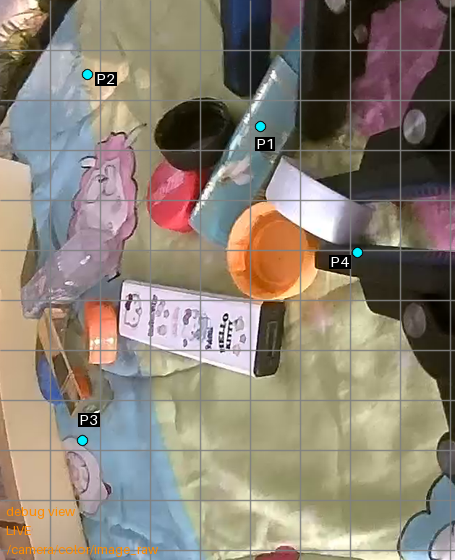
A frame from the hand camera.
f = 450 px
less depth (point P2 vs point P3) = point P3
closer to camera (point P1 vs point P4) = point P4
